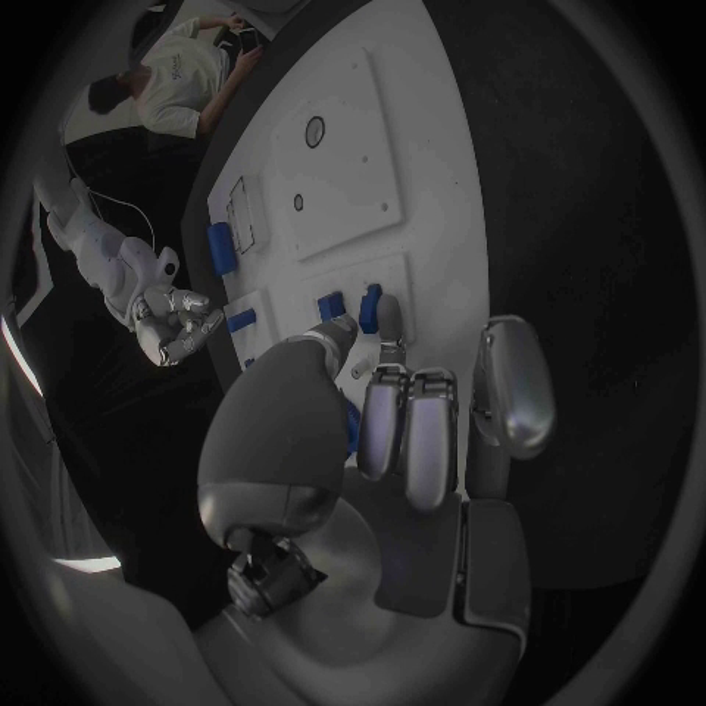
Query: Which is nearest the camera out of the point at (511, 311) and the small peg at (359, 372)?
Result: point at (511, 311)
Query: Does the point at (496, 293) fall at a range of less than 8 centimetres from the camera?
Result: No.
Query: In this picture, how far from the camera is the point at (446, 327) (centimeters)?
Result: 13.0
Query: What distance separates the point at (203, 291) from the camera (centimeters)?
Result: 41.8
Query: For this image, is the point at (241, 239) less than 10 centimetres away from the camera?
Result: No.
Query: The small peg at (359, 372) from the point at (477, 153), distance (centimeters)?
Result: 15.7
